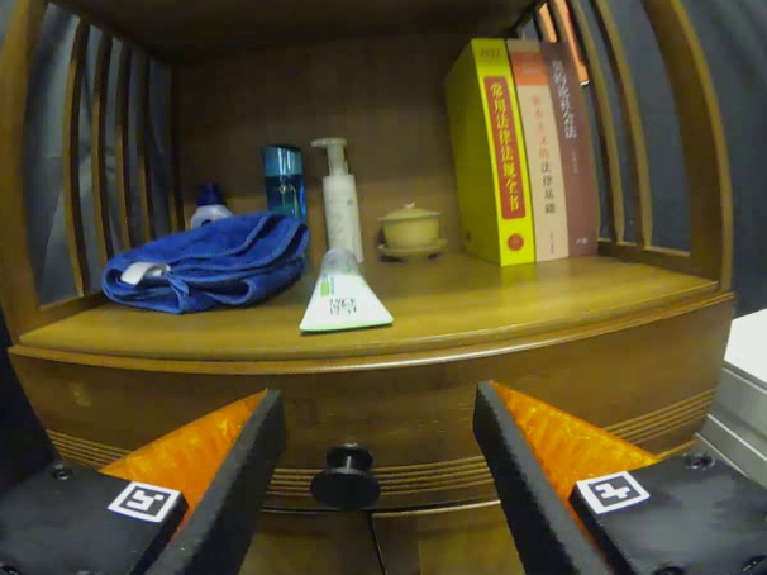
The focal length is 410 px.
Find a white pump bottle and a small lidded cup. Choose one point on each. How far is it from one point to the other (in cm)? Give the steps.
White pump bottle: at (341, 196), depth ≈ 51.9 cm
Small lidded cup: at (410, 229), depth ≈ 48.6 cm
Difference across the image ≈ 9.7 cm
Depth difference = 51.9 - 48.6 = 3.3 cm
Total distance = sqrt(difference across the image^2 + depth difference^2) = sqrt(9.7^2 + 3.3^2) = 10.2 cm
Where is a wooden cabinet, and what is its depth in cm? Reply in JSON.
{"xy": [367, 142], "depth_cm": 53.3}
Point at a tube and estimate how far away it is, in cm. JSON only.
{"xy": [344, 294], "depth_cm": 28.5}
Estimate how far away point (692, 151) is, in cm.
23.9
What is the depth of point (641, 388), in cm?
21.1
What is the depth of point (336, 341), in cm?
22.9
